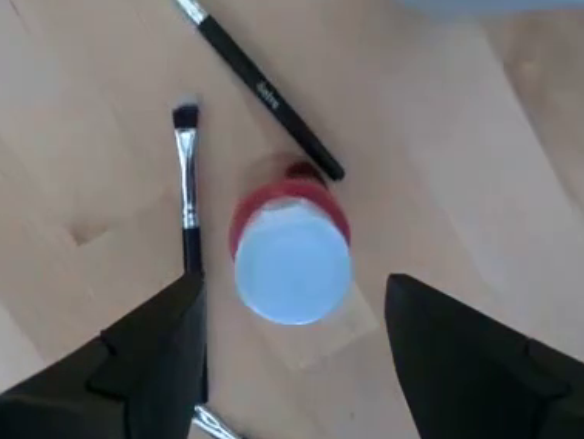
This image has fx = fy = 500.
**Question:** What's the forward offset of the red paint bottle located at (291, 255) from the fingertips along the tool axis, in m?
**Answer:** 0.006 meters

